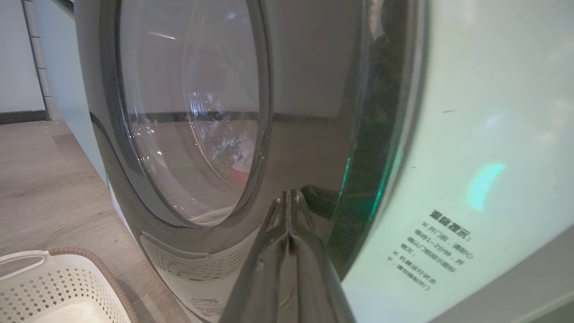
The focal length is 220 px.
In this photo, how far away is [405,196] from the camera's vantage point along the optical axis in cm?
11.7

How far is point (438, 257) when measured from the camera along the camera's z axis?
0.116m

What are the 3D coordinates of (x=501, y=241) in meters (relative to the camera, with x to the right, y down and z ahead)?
(0.100, 0.038, 0.098)

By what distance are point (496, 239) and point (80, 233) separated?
796 mm

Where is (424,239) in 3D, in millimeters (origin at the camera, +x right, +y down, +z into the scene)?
(75, 43, 117)

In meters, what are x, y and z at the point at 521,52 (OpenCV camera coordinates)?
(0.091, -0.043, 0.079)

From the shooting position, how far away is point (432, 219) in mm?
113

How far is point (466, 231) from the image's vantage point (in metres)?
0.105

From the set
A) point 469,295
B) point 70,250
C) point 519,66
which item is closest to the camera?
point 519,66

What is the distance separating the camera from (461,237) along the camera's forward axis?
0.352 ft

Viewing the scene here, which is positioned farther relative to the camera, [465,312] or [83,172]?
[83,172]

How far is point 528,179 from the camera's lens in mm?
87

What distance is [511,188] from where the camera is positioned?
92 mm

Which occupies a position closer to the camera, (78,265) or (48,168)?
(78,265)

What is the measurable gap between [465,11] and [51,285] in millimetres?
661

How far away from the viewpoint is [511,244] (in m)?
0.096

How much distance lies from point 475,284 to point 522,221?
40 millimetres

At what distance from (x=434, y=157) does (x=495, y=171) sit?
0.025m

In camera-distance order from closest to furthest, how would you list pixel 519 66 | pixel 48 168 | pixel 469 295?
pixel 519 66, pixel 469 295, pixel 48 168

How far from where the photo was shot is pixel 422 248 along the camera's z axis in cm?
11.9

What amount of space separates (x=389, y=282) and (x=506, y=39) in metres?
0.138

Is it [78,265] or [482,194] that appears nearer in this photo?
[482,194]
